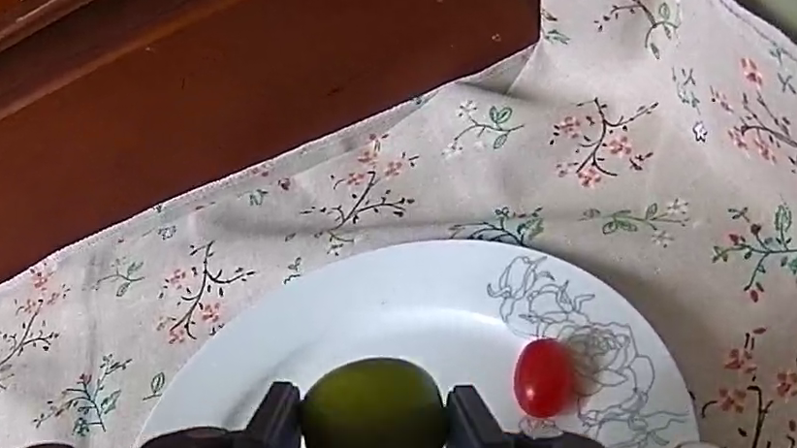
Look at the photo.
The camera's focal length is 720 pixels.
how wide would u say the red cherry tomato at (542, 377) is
0.8 in.
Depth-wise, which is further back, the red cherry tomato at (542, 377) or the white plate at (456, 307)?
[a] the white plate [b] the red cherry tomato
[a] the white plate
